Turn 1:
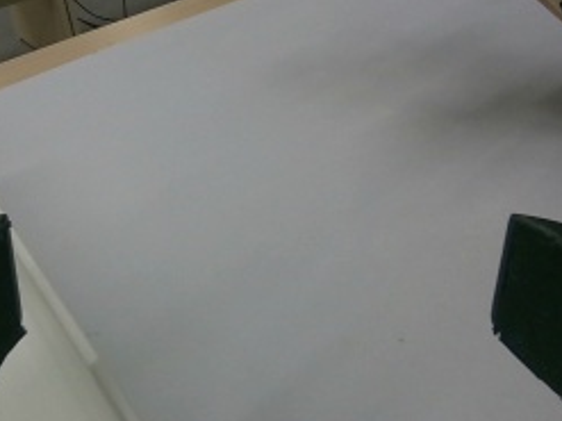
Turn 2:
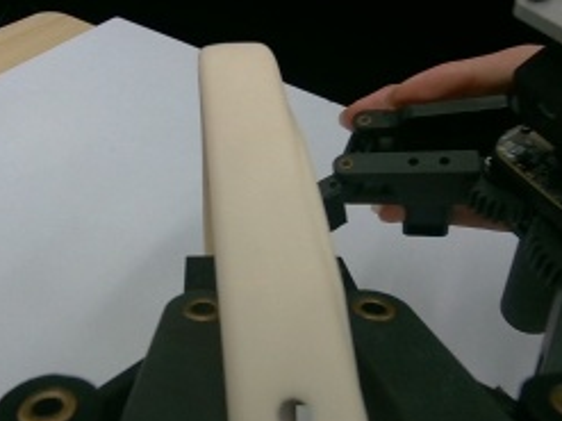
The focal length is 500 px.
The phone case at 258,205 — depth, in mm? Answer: 83 mm.
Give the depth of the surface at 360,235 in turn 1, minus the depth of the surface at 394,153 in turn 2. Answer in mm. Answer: 86 mm.
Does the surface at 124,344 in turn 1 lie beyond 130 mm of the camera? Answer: Yes.
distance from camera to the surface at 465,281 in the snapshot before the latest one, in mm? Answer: 253 mm.
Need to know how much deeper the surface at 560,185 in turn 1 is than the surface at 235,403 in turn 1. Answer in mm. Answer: 110 mm.
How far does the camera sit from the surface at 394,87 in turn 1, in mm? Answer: 391 mm.
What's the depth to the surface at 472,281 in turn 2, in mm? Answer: 345 mm.
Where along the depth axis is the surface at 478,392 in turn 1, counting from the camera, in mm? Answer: 211 mm.
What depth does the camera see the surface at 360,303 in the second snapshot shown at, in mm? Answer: 82 mm.
